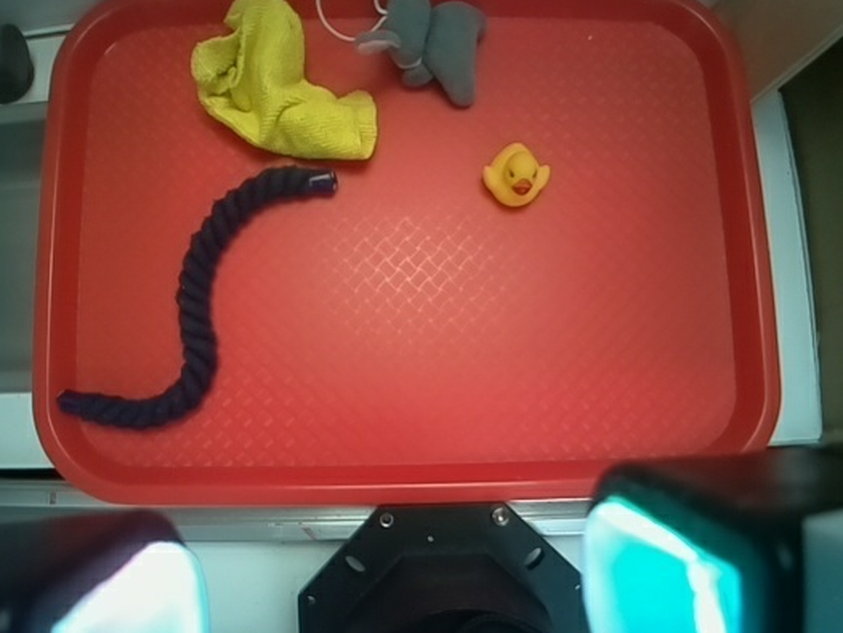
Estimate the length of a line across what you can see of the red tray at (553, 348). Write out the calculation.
Real span ~ 42.7 cm
Edge pixels: (38, 245), (764, 235)
Span in pixels = sqrt((764 - 38)**2 + (245 - 235)**2) = 726 px
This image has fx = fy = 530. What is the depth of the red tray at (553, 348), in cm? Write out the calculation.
Distance from the camera = focal length * real span / span in pixels = 530 * 42.7 / 726 = 31.2 cm
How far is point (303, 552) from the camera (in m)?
0.303
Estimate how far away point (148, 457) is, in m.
0.299
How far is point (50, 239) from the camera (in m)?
0.297
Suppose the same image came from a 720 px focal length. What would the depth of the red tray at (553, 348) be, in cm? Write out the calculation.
Distance from the camera = focal length * real span / span in pixels = 720 * 42.7 / 726 = 42.3 cm
